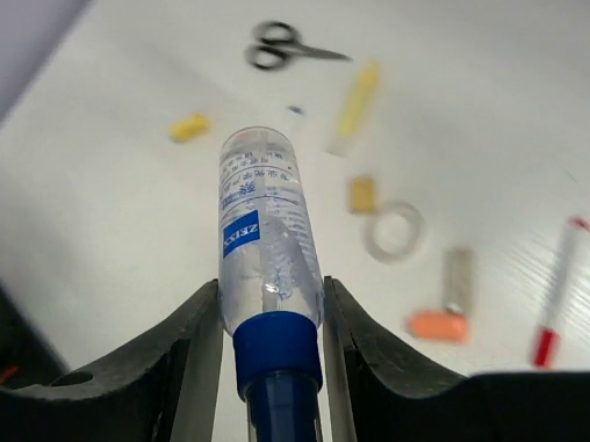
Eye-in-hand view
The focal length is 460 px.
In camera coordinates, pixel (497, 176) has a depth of 0.401 metres.
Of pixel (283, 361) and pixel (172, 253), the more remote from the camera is pixel (172, 253).
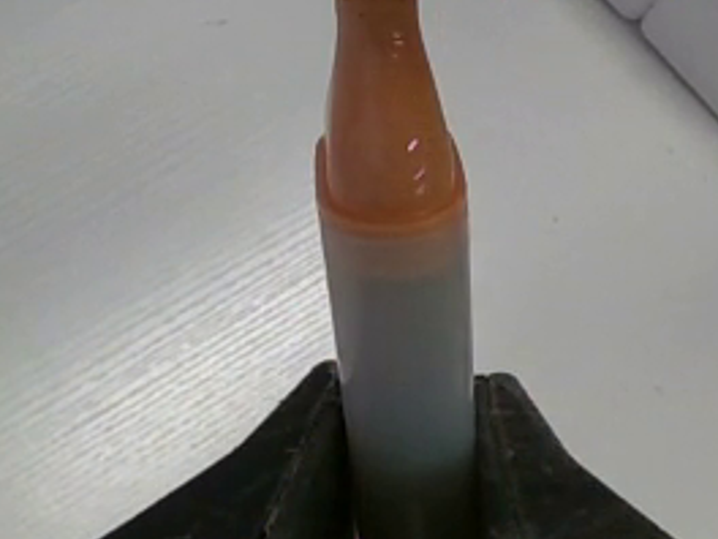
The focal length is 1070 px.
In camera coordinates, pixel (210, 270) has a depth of 0.443 metres.
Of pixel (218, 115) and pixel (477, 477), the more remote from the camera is pixel (218, 115).
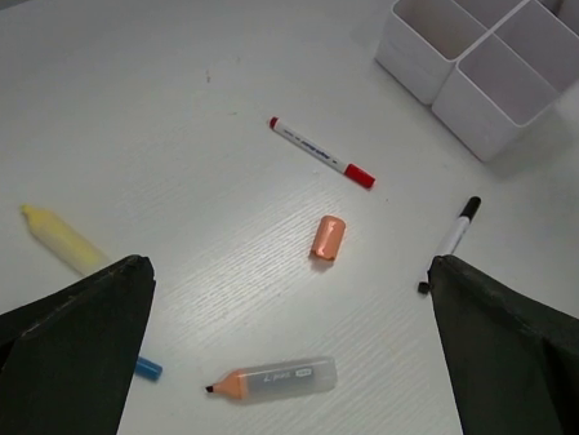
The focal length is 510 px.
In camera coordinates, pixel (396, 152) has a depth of 0.524 metres.
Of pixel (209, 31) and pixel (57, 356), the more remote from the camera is pixel (209, 31).
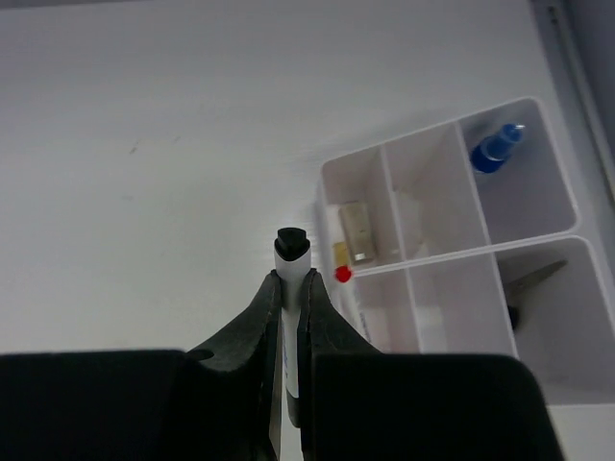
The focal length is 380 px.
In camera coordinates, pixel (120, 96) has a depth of 0.398 metres.
